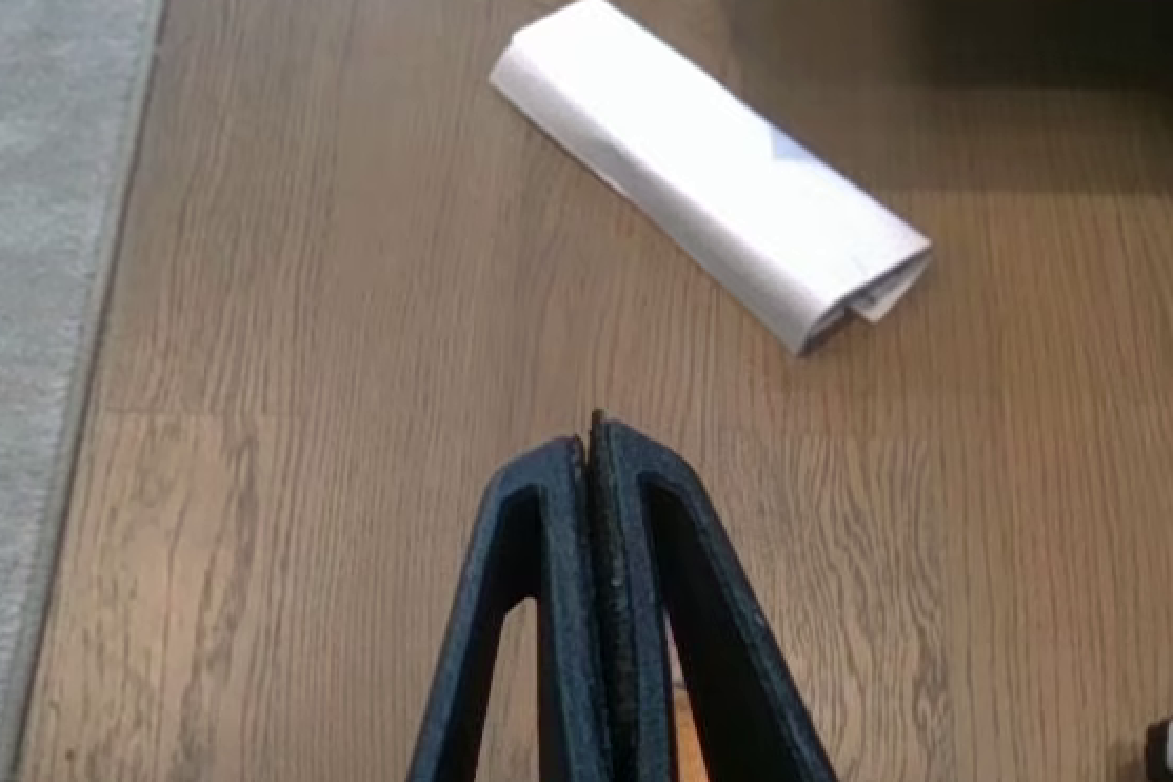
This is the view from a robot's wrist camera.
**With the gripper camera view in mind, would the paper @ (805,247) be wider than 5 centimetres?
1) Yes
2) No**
1

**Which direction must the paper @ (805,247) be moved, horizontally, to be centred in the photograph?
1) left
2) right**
1

